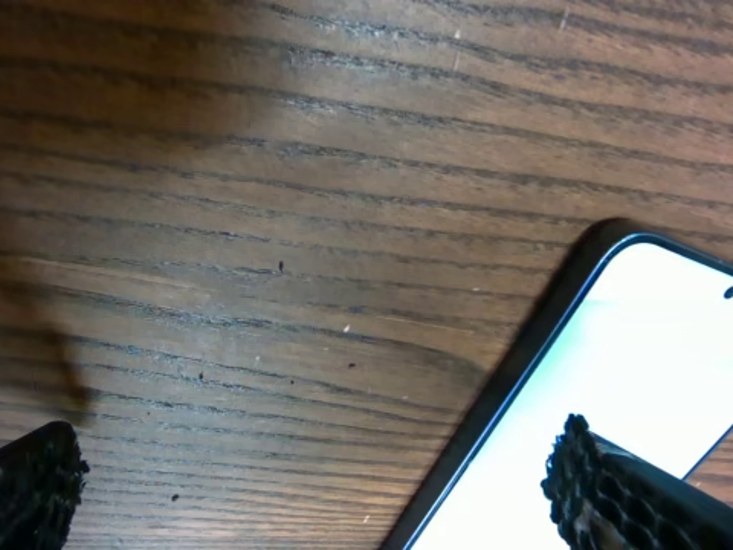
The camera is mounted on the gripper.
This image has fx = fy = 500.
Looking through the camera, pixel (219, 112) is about 78 millimeters away.
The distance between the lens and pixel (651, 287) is 111 millimeters.
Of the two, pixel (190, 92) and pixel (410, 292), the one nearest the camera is pixel (190, 92).
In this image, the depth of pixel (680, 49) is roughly 96 millimeters.
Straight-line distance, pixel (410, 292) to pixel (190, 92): 57 millimeters.
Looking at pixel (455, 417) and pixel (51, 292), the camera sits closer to pixel (51, 292).
